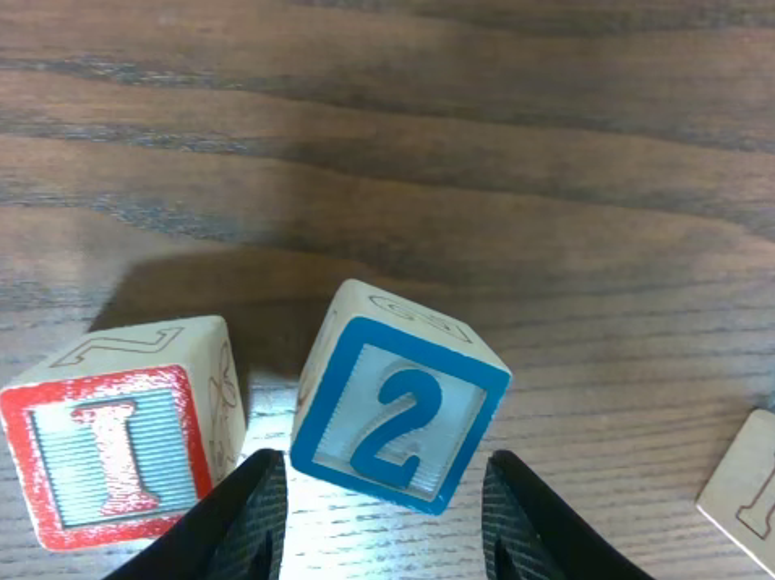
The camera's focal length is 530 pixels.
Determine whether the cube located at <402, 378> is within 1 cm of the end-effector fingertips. No
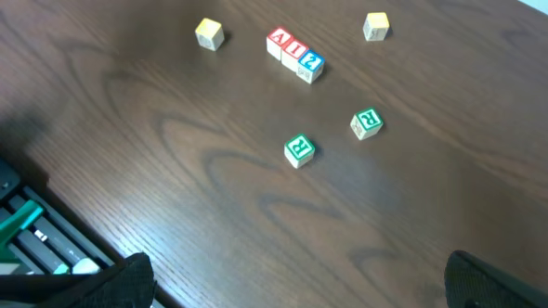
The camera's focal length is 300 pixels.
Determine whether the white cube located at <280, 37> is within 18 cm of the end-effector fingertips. No
